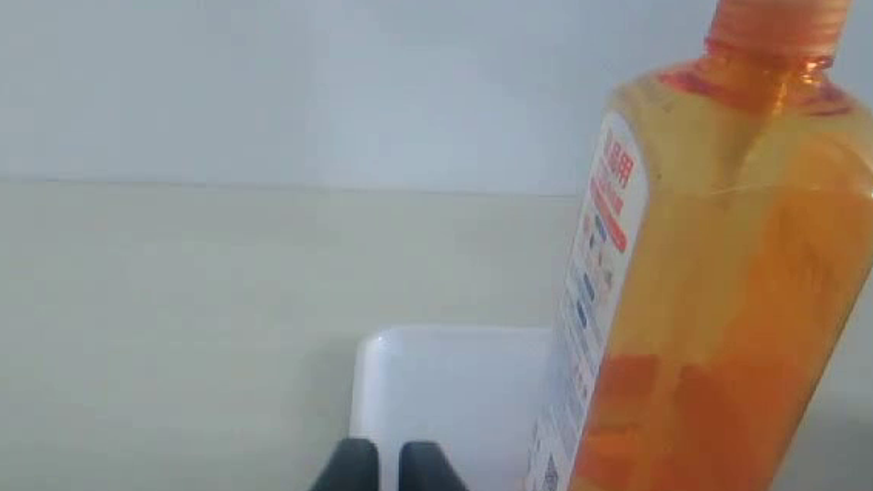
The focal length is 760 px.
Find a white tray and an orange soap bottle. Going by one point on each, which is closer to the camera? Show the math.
White tray: pixel (434, 385), depth ≈ 46.3 cm
Orange soap bottle: pixel (696, 371), depth ≈ 25.9 cm
Comparison: 25.9 < 46.3
Closer to the camera: orange soap bottle
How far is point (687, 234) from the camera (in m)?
0.23
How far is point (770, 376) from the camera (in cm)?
25.7
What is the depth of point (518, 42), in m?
0.63
